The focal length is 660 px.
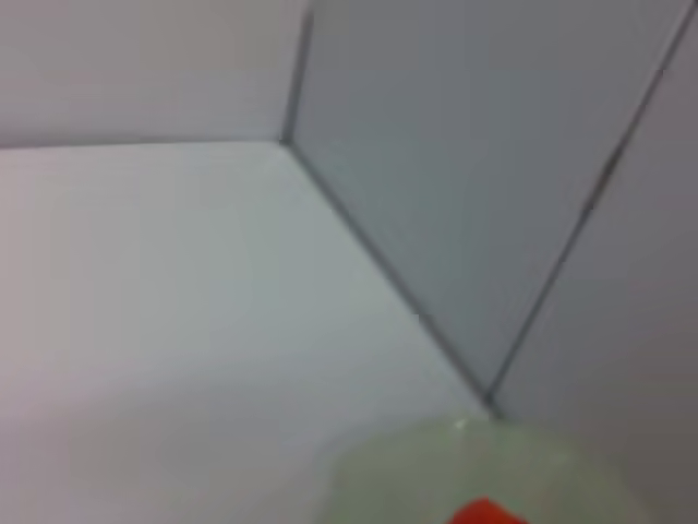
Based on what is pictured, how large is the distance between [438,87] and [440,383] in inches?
9.17

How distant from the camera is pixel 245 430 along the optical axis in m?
0.427

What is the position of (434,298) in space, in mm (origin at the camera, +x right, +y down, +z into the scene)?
(67, 30, 568)

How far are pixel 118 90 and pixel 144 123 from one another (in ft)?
0.144

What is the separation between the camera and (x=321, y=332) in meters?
0.514

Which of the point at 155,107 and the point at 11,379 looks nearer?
the point at 11,379

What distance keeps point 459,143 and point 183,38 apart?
0.304 m

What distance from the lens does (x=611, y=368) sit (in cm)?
41.3

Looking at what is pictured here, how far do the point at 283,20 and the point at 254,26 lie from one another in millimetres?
30

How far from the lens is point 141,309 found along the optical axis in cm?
49.3

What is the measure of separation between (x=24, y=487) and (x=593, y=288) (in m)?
0.352

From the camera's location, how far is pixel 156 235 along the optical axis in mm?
567

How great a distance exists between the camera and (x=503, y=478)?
0.411m

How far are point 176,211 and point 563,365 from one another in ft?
1.176

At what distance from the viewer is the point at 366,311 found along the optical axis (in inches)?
21.45

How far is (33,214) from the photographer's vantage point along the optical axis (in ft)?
1.819

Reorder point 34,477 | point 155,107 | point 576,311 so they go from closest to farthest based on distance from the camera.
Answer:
point 34,477 → point 576,311 → point 155,107

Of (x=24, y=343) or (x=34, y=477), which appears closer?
(x=34, y=477)

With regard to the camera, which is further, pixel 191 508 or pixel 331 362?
pixel 331 362

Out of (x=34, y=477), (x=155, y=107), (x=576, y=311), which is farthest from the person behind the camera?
(x=155, y=107)

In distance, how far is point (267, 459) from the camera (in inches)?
16.27

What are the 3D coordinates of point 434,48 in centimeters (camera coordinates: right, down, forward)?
(6.2, -17.1, 52.9)

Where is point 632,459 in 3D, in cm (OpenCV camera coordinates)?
(16.6, 11.8, 40.3)
